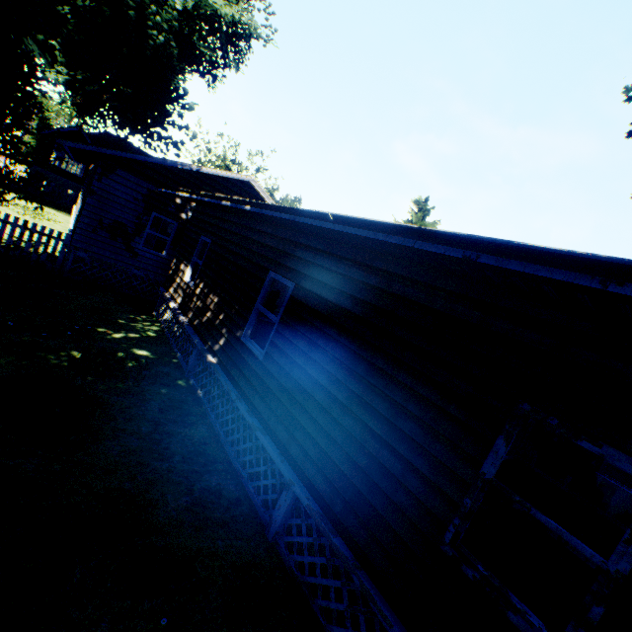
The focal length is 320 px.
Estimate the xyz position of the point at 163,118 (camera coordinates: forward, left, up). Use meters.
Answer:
(24.23, 11.70, 15.11)

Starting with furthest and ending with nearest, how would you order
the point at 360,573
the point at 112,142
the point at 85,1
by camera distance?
the point at 112,142 > the point at 85,1 > the point at 360,573

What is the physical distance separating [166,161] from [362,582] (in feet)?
45.0

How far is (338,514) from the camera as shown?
3932 mm

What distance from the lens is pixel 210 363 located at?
288 inches

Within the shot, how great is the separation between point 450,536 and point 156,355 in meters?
8.31

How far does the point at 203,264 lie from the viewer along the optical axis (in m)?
9.61

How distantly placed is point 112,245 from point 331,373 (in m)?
11.9

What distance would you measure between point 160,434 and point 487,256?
6098 millimetres

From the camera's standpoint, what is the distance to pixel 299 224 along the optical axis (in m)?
4.22

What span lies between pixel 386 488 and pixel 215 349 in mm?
5251

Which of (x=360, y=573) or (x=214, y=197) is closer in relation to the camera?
(x=360, y=573)

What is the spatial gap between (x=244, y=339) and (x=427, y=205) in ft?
79.6

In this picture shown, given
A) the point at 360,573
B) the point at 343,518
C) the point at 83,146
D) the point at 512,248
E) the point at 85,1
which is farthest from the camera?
the point at 85,1

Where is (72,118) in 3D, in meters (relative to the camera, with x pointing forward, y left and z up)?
(77.62, 59.80, 48.64)

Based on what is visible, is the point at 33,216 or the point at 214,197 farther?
the point at 33,216

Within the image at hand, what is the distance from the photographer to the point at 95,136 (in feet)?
133

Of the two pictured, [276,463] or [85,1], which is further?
[85,1]

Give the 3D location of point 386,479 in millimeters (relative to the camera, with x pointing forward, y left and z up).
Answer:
(3588, -802, -1856)

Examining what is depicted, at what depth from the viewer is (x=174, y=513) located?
175 inches

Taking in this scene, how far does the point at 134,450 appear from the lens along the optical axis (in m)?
5.22

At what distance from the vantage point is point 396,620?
3.10 metres

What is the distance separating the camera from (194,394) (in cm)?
777
